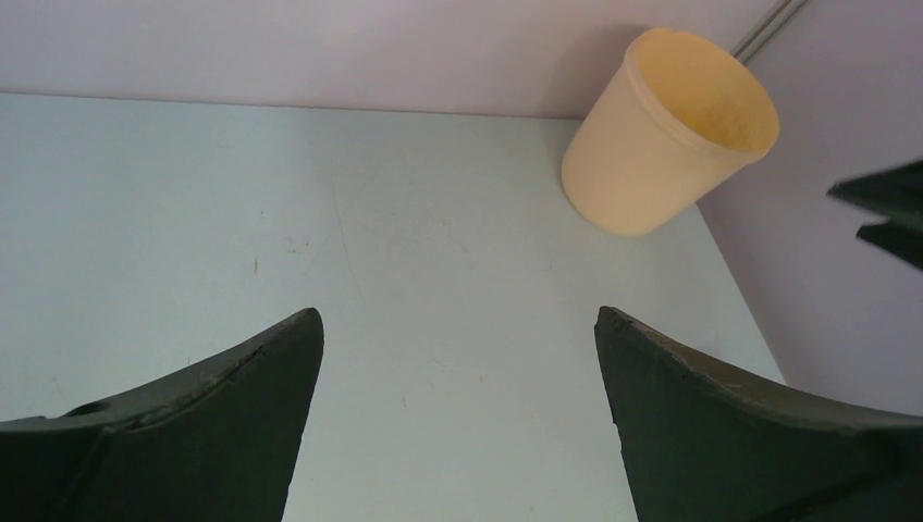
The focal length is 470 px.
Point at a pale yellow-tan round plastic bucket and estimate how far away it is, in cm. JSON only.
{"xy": [680, 124], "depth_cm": 57.2}
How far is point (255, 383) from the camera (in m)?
0.10
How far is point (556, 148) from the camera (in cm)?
84.8
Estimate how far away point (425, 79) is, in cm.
73.3
